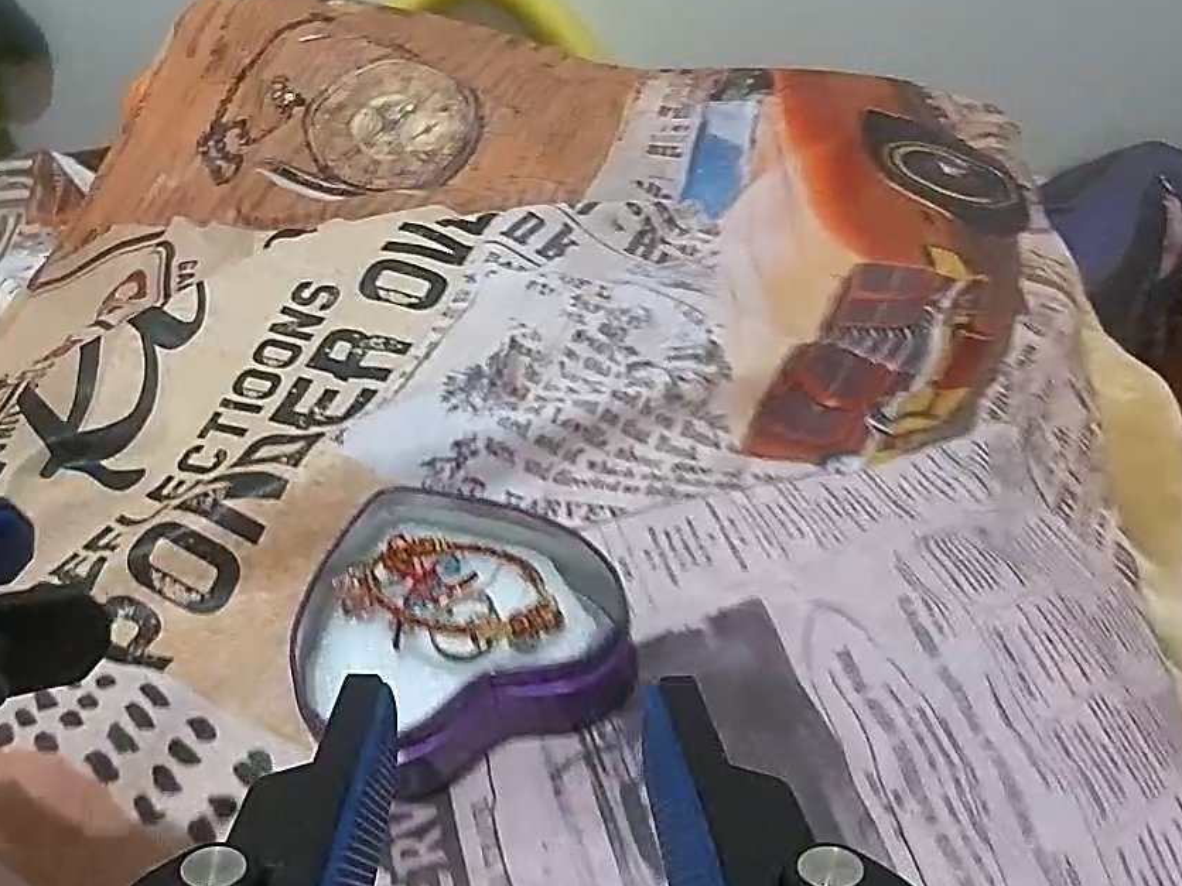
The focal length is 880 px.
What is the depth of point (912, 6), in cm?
112.1
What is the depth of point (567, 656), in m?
0.24
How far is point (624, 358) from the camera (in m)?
0.38
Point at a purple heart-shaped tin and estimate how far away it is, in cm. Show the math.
Position in the image: (521, 686)
Opposite edges: (295, 690), (604, 558)
Size in the image = √((604 - 295)² + (690 - 558)²) = 336 px
Real size ≈ 9.9 cm
Distance = focal length · real size / size in the image = 880 · 9.9 / 336 = 25.9 cm
